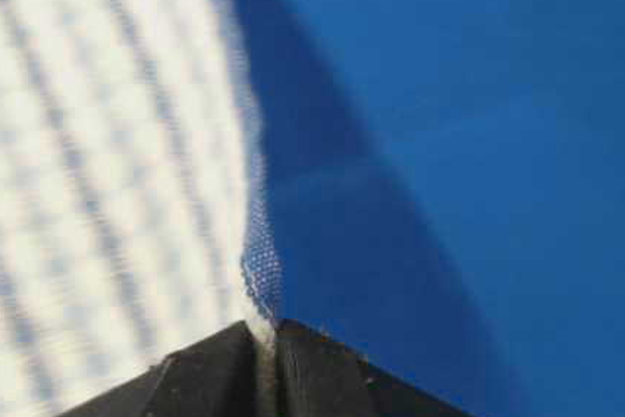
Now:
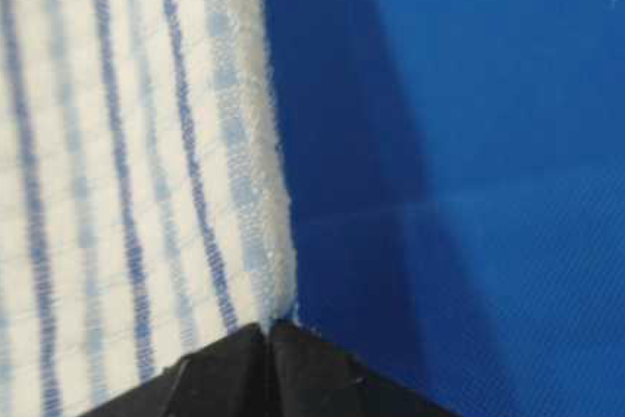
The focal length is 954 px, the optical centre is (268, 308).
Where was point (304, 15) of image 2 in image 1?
out of view
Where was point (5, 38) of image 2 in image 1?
out of view
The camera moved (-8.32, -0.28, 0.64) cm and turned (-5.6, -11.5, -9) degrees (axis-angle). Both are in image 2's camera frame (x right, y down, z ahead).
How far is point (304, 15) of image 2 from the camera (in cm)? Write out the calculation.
Match in image 1: out of view, so can't triangulate
Depth ≈ 23.9 cm
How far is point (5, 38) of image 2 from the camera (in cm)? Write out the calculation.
Match in image 1: out of view, so can't triangulate
Depth ≈ 23.5 cm
